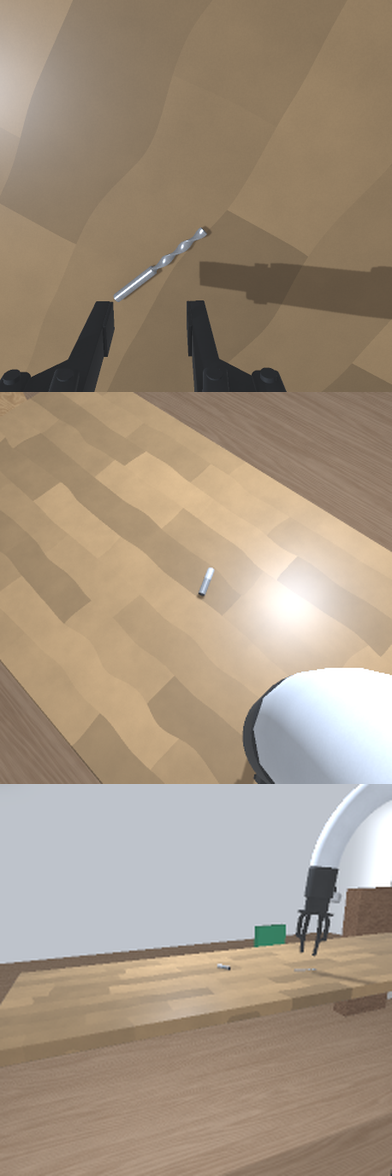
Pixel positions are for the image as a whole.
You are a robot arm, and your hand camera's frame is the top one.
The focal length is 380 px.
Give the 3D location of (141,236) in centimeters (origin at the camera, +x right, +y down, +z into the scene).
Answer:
(-2.8, 2.0, 19.5)

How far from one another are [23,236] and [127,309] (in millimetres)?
68

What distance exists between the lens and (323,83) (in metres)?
0.172

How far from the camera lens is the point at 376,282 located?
0.650 ft

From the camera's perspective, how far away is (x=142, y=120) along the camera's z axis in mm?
178

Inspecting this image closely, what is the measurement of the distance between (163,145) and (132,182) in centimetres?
2.4

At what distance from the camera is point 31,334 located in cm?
21.5

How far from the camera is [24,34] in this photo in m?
0.169

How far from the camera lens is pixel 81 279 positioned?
0.668 ft

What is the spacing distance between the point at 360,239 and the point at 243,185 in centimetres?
6.3

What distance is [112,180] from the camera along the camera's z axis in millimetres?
187

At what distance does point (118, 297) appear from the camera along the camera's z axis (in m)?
0.200

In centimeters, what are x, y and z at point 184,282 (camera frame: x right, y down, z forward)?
(-0.6, 4.5, 20.2)

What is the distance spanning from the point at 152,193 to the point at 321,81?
3.63 inches

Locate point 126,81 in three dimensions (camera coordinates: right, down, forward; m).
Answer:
(-0.032, -0.052, 0.174)

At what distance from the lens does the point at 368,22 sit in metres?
0.164

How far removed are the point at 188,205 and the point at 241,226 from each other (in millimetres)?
28
